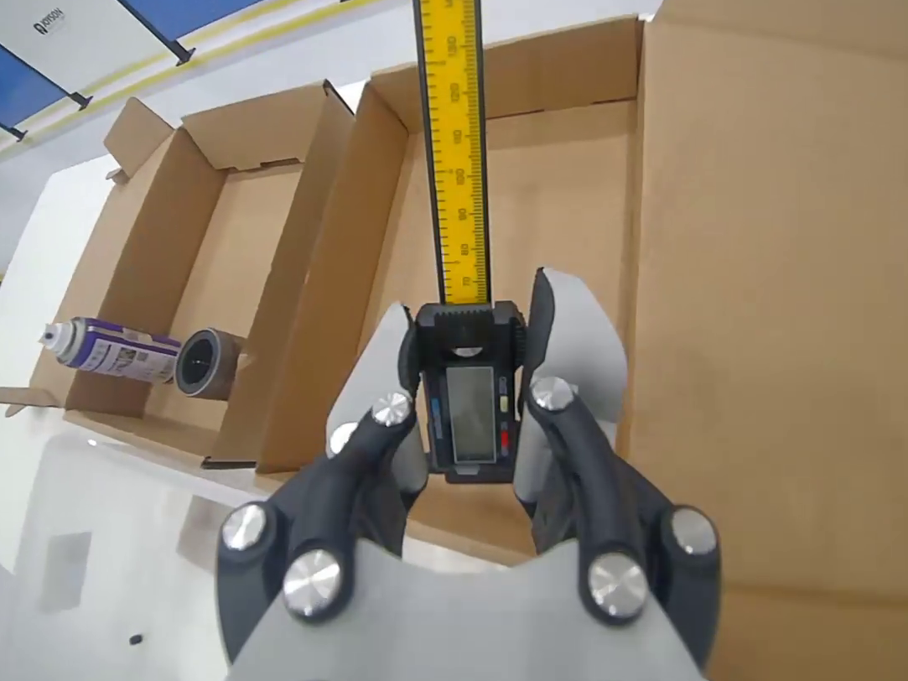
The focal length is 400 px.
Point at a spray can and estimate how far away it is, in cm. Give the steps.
Location: (85, 343)
Opposite edges: (102, 373), (115, 323)
Apparent span = √((115 - 102)² + (373 - 323)²) = 52 px
Actual span ≈ 4.4 cm
Depth = focal length · actual span / apparent span = 400 · 4.4 / 52 = 33.8 cm
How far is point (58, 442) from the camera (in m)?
0.278
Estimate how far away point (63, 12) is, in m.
2.349
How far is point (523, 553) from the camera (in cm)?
17.8
